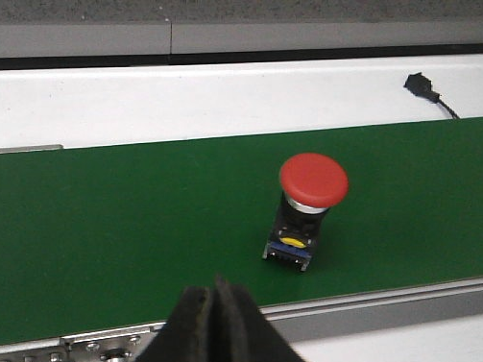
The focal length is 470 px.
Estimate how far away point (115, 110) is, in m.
0.48
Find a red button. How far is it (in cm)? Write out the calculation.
Pixel: (313, 180)
Endpoints: (280, 180), (347, 180)
Size in pixels = 347 − 280 = 67 px
Physical size ≈ 3.5 cm
Distance from the camera = focal length × physical size / size in pixels = 470 × 3.5 / 67 = 24.6 cm
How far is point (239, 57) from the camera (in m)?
0.55
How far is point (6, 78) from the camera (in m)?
0.50
